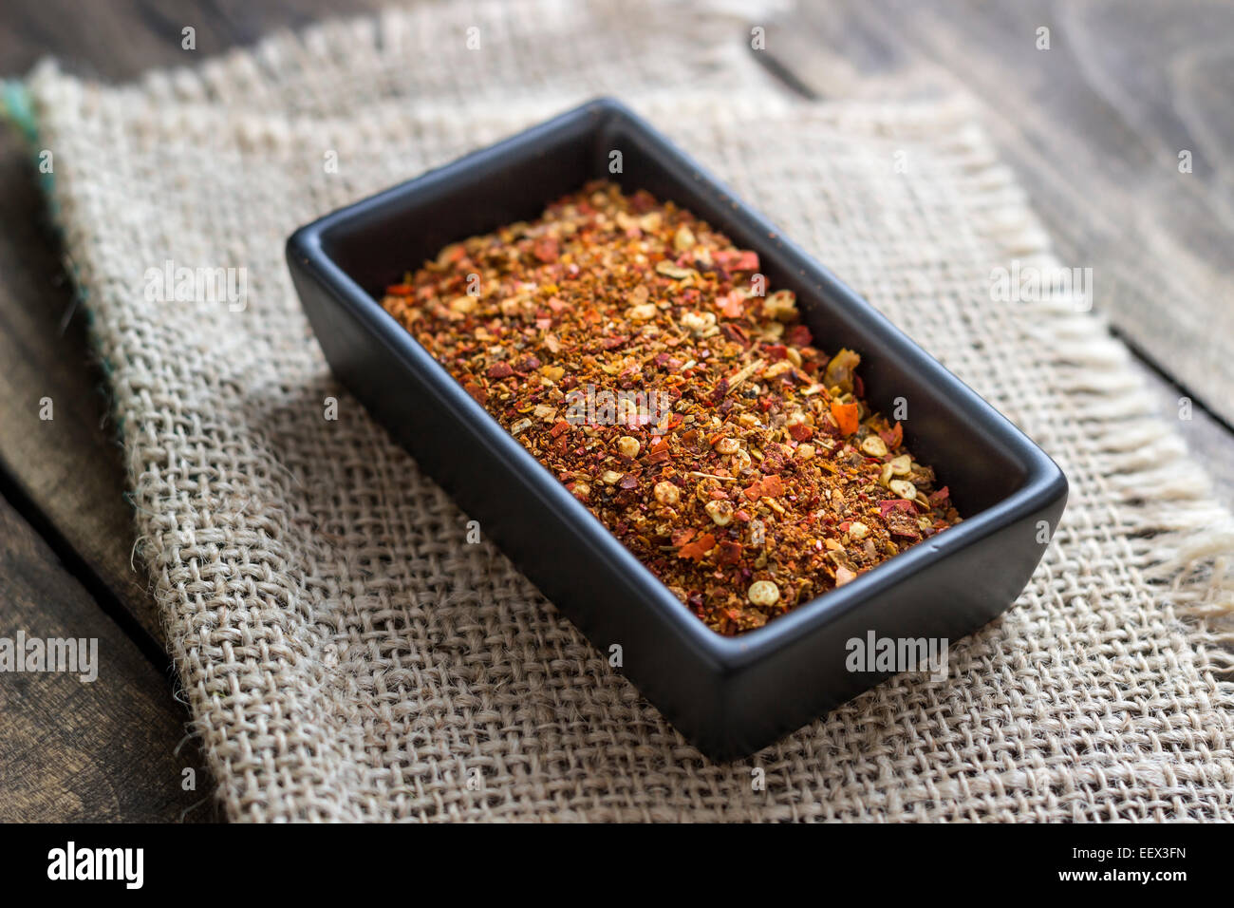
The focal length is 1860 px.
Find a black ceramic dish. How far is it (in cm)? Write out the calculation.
Pixel: (571, 539)
Edges: (325, 217), (966, 632)
Apparent size = √((966 - 325)² + (632 - 217)²) = 764 px
Physical size ≈ 9.5 cm
Depth = focal length × physical size / apparent size = 1860 × 9.5 / 764 = 23.1 cm
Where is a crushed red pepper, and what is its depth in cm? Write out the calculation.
Pixel: (679, 401)
Edges: (461, 242), (887, 558)
Apparent size = √((887 - 461)² + (558 - 242)²) = 530 px
Physical size ≈ 6.8 cm
Depth = focal length × physical size / apparent size = 1860 × 6.8 / 530 = 23.9 cm
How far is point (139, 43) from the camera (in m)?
0.316
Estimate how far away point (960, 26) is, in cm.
33.3
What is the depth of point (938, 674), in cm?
23.5
